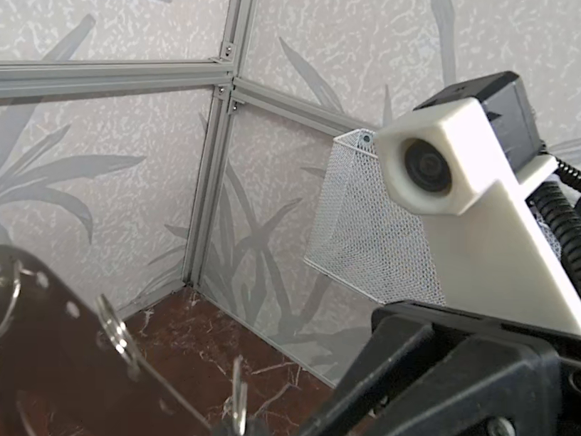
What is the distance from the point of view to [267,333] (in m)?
0.915

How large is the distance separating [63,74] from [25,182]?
0.458ft

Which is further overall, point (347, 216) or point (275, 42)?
point (275, 42)

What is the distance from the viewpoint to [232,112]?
0.829 meters

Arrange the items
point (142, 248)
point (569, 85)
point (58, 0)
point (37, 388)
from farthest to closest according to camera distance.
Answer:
point (142, 248), point (569, 85), point (58, 0), point (37, 388)

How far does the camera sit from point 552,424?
0.506ft

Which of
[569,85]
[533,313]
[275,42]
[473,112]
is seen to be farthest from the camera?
[275,42]

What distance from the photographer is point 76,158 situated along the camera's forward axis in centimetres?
62.3

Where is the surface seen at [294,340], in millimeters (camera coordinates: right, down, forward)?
(1, 202, 885)

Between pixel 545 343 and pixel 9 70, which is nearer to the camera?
pixel 545 343

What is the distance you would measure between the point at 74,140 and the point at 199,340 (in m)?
0.362

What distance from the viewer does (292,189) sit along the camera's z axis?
815 millimetres

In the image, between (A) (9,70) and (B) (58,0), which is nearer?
(A) (9,70)

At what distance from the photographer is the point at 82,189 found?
654mm

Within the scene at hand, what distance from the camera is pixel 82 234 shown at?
2.257ft

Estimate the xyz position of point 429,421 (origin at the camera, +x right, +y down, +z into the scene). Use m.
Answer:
(0.038, 0.052, 0.143)

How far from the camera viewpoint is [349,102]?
729 millimetres

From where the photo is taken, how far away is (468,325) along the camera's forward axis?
17.8 cm

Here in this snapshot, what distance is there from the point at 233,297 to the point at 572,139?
23.64 inches

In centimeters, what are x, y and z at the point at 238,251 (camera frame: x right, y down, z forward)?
(-10.2, 5.7, 90.4)

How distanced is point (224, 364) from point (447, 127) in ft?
2.200

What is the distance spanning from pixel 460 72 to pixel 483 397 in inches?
22.49

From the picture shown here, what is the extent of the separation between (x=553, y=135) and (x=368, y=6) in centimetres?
28.6
